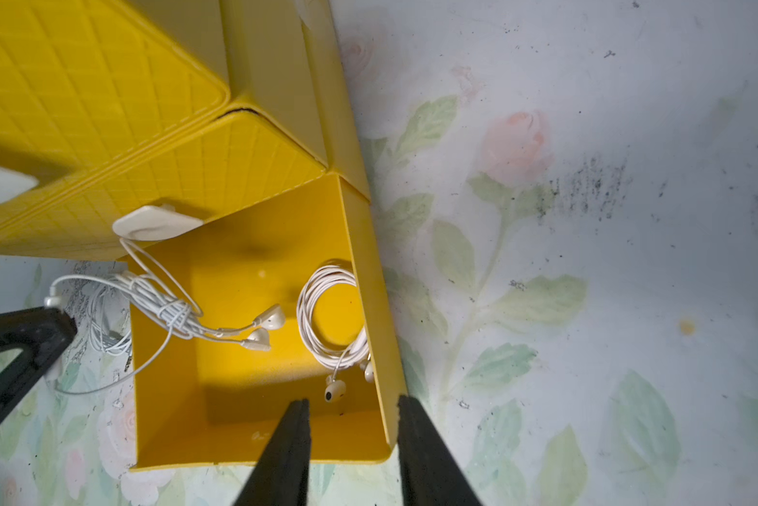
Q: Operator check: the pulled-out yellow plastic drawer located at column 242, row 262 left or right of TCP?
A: Left.
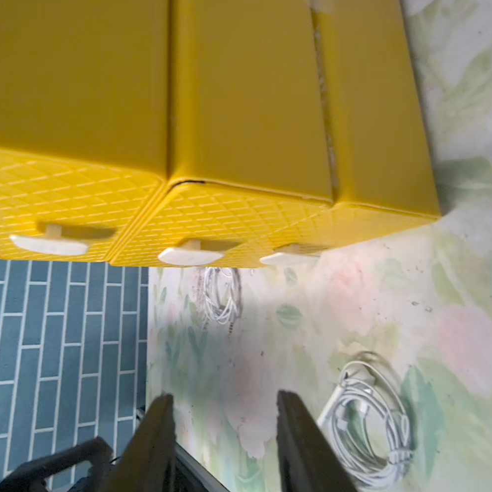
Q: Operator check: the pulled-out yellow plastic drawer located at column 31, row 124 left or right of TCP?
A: Left.
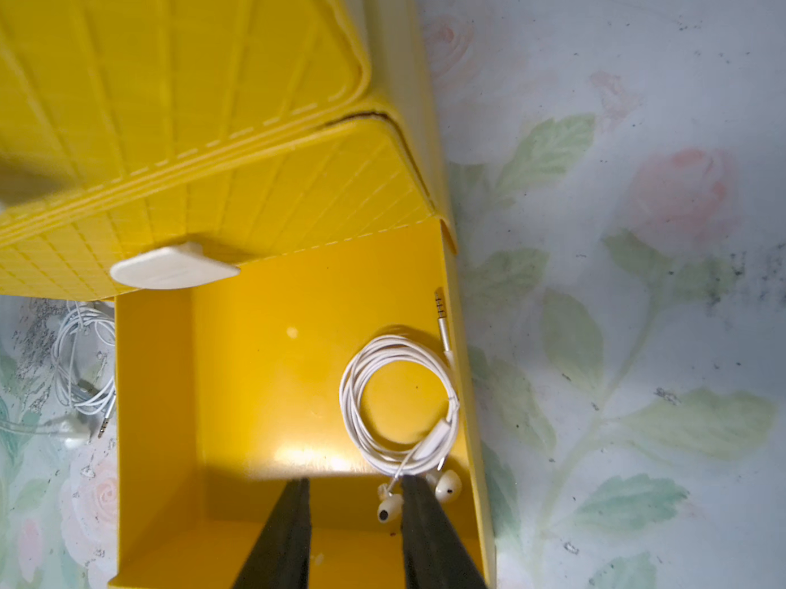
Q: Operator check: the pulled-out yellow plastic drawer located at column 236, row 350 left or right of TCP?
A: Left.
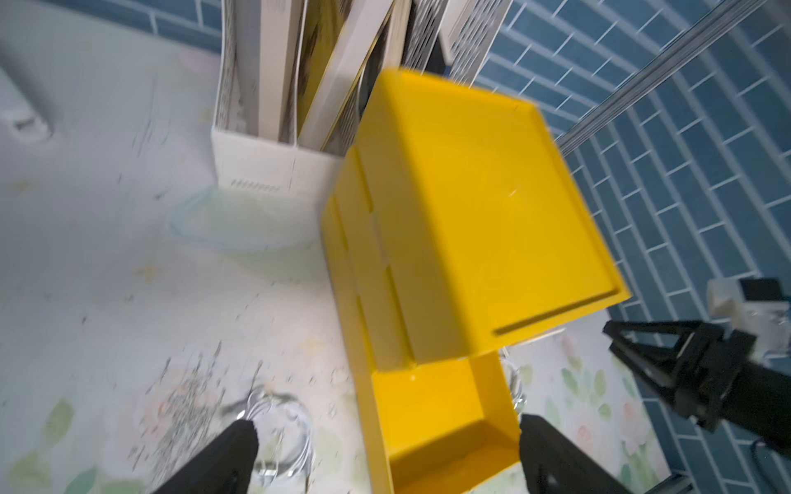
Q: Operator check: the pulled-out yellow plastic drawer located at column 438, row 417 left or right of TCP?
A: Right.
